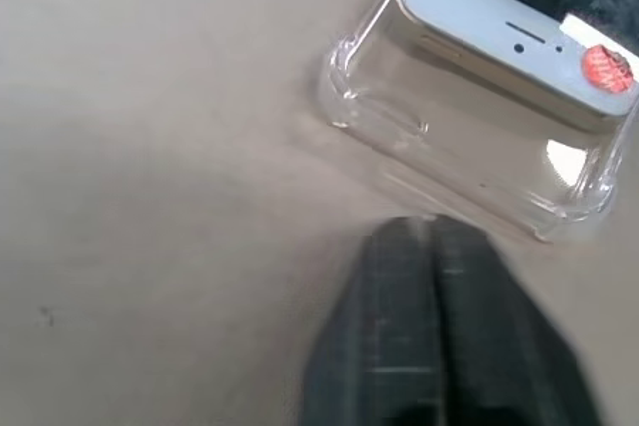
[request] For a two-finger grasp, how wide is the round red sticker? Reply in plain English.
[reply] Somewhere near 0.012 m.
